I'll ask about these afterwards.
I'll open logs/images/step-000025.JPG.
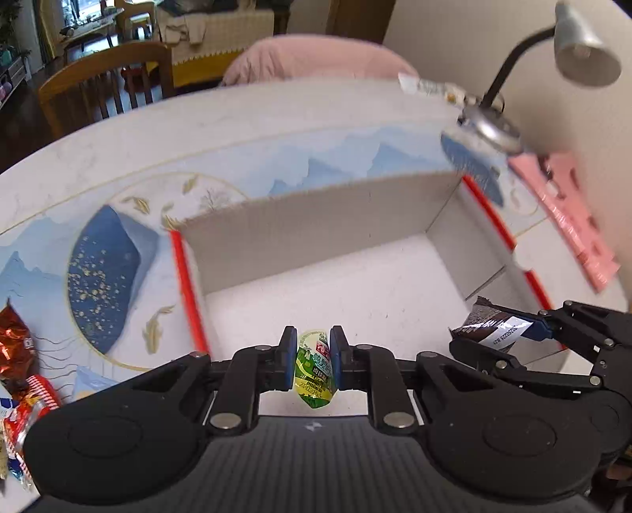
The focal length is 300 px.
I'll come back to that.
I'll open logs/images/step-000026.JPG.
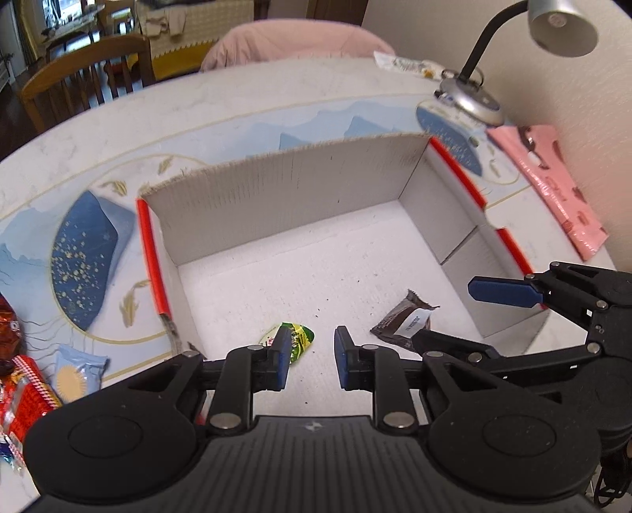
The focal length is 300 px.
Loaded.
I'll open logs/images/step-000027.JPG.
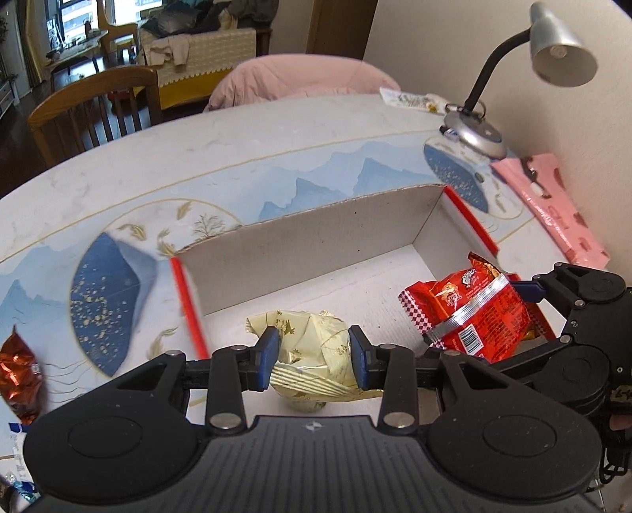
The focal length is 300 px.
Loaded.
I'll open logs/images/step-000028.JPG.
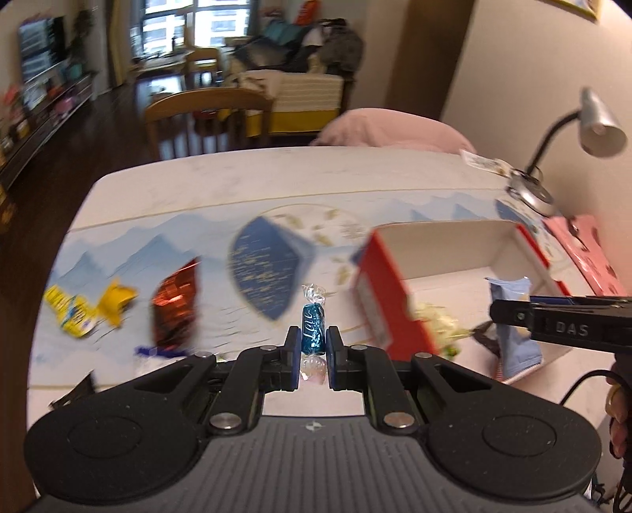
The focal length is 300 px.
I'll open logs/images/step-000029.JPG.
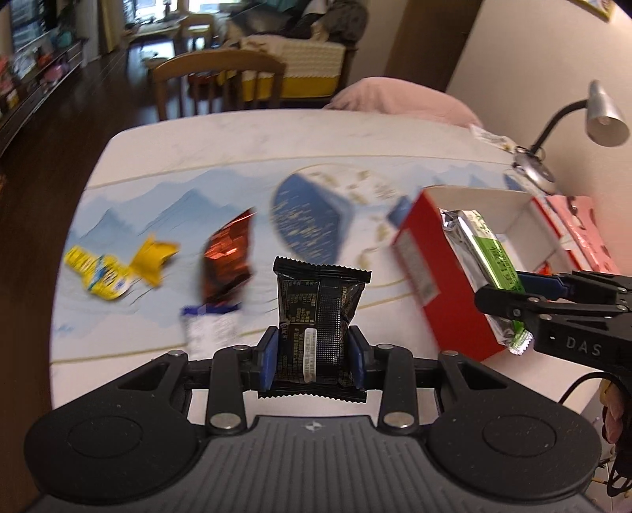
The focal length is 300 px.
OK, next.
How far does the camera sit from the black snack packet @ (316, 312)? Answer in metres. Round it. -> 0.15 meters
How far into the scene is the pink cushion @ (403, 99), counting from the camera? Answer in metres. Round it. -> 0.80 meters
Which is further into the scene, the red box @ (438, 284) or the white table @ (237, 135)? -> the white table
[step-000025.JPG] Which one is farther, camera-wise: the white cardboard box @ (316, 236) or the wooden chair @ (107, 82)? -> the wooden chair
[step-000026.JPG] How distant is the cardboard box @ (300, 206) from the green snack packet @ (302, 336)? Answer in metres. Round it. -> 0.12 meters
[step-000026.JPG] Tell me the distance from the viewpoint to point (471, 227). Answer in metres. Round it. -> 0.26 meters
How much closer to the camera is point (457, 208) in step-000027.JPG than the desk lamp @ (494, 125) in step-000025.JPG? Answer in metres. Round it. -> 0.24 meters
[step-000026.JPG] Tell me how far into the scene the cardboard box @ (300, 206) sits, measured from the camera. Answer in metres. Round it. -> 0.28 meters
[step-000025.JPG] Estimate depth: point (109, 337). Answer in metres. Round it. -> 0.23 meters
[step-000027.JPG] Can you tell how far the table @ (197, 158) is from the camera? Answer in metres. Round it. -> 0.41 meters
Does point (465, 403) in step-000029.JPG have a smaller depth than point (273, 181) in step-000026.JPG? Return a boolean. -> true
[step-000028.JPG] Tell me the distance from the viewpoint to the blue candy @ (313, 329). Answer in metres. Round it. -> 0.15 meters
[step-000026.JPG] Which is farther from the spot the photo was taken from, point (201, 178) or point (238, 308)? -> point (238, 308)
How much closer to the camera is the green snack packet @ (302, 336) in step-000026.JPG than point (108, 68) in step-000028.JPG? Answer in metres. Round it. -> 2.57 meters
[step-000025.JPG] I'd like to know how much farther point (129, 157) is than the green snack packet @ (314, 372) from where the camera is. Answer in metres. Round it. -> 0.22 meters
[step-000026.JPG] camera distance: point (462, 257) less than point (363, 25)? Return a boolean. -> true
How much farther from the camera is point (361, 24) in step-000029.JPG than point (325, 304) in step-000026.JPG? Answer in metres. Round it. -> 1.26 meters
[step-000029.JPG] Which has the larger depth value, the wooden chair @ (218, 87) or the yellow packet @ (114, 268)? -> the wooden chair
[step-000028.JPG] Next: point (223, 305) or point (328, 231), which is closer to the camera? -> point (223, 305)
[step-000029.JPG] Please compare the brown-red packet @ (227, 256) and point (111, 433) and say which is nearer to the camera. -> point (111, 433)
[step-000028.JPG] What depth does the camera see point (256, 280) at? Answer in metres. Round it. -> 0.39 meters
